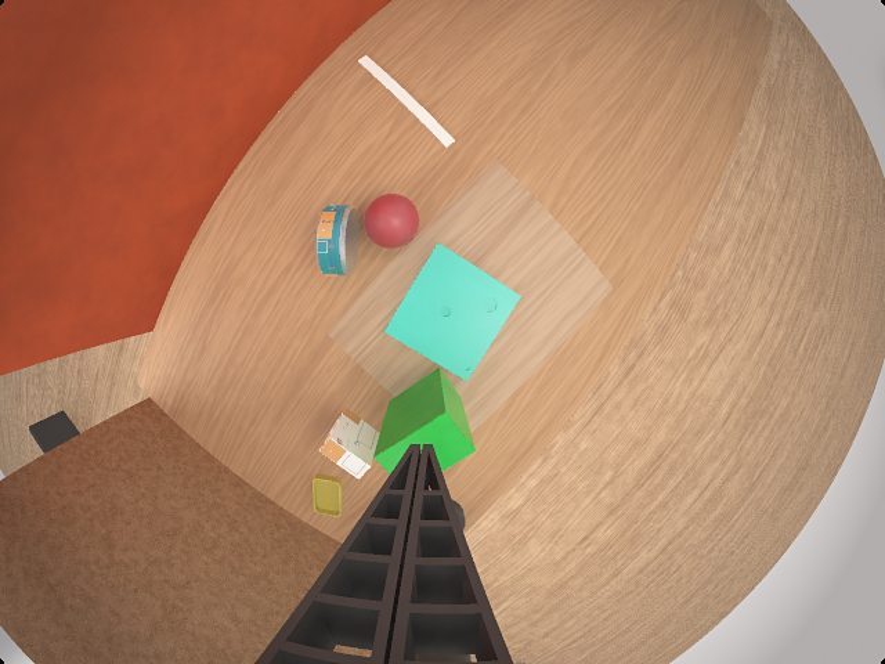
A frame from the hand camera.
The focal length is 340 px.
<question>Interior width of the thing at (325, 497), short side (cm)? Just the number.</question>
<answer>4.0</answer>
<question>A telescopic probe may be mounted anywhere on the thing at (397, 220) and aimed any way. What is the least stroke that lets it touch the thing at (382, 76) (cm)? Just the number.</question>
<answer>9.7</answer>
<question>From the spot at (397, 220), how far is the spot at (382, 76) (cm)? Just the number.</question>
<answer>24.0</answer>
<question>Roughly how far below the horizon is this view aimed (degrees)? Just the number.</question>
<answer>80</answer>
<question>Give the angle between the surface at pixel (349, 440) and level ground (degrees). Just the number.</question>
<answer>89</answer>
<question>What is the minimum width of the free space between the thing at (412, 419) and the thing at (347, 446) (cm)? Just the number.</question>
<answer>4.1</answer>
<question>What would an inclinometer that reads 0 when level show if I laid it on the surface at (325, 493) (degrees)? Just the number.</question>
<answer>0</answer>
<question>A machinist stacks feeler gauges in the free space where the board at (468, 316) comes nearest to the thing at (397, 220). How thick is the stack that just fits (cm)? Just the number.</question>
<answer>3.3</answer>
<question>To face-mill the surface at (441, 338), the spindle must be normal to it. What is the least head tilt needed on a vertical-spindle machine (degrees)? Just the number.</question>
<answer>0</answer>
